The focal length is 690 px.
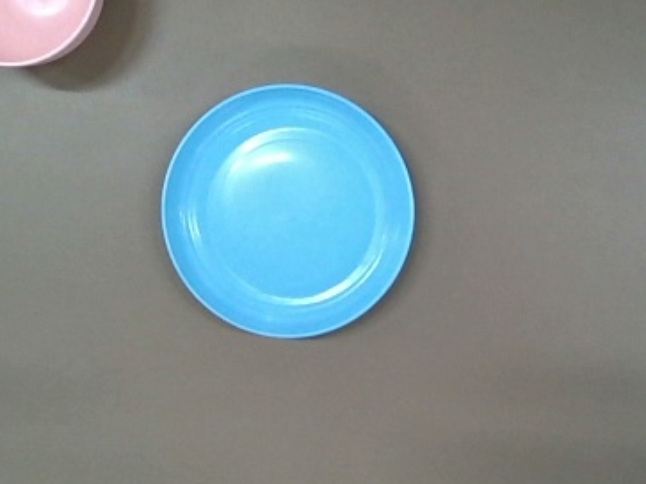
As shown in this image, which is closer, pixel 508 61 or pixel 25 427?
pixel 508 61

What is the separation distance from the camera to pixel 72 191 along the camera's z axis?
58.2 centimetres

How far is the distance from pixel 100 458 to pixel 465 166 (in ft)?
1.299

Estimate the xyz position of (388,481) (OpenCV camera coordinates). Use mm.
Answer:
(57, 205, 578)

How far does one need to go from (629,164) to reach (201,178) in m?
0.346

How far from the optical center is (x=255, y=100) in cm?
55.2

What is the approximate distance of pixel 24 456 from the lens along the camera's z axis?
59.9cm

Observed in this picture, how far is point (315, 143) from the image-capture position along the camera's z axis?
0.558m

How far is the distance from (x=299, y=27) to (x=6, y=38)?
0.754 ft

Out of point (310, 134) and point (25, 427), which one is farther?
point (25, 427)

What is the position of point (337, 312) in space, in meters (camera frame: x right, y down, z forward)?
(0.012, 0.057, 0.557)

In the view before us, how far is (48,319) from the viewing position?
1.936 ft

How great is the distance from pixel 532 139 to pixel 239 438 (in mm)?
349

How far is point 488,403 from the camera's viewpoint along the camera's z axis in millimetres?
568

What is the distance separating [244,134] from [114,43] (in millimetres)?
130

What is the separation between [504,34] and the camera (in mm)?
549

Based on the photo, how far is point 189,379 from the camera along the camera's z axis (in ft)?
1.919

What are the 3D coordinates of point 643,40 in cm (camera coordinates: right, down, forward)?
(25.7, -16.2, 54.1)

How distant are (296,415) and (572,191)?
0.295m

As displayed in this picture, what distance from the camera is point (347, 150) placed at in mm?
557
